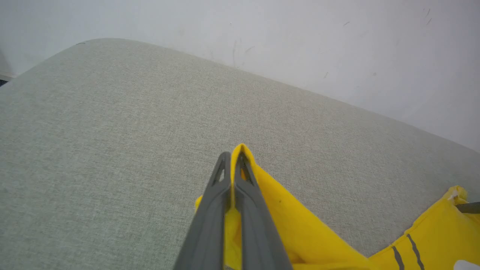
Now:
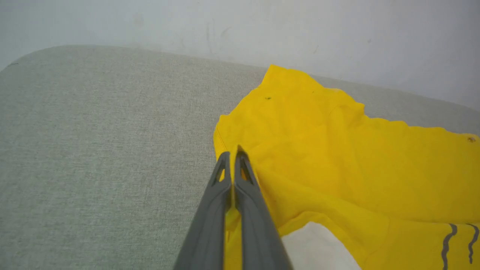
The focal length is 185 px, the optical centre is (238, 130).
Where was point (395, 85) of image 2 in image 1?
[402, 118]
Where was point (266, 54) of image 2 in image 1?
[281, 73]
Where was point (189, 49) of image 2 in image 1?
[216, 59]
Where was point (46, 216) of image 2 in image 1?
[95, 136]
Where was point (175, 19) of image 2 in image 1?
[209, 33]
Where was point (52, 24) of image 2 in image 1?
[110, 24]
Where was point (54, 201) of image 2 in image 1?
[102, 128]
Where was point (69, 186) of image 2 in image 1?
[115, 122]
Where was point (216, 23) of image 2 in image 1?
[242, 41]
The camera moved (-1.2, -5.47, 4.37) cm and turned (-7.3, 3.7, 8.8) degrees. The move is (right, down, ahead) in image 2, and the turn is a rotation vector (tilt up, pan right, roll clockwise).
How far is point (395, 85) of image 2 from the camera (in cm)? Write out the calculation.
In image 1: (402, 118)
Lens distortion: too large to triangulate
Depth by eye ~ 57.4 cm
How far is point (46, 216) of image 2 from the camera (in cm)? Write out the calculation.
In image 1: (95, 136)
Lens distortion: too large to triangulate
Depth by eye ~ 12.2 cm
